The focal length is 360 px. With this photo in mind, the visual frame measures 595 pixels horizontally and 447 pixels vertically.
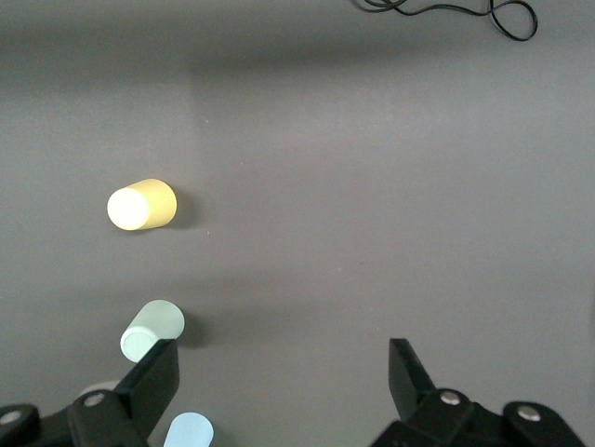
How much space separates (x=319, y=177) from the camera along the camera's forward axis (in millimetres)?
559

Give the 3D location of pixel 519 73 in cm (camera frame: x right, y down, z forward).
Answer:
(33.2, -22.9, 53.9)

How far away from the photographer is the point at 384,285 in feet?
1.926

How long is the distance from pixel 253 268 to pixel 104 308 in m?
0.255

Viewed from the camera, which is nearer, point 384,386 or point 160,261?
point 160,261

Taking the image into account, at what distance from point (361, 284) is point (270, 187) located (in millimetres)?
214

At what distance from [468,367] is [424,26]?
0.553 m

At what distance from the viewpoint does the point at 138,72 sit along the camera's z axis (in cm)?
53.1

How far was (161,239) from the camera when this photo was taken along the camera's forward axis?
570 millimetres

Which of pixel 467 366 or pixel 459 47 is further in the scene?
pixel 467 366

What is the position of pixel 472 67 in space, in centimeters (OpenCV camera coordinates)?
(26.0, -23.7, 53.7)

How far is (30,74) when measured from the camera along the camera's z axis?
0.529 m

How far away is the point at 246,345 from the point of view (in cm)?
60.0

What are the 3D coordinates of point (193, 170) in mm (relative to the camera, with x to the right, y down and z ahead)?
(-164, -83, 554)

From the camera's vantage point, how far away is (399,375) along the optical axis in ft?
0.435

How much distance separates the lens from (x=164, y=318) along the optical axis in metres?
0.549

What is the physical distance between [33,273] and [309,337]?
46.0 cm

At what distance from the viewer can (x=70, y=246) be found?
1.869ft

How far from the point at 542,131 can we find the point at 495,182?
10.3cm

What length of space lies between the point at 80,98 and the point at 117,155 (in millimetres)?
99

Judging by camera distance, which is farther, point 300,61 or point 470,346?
point 470,346
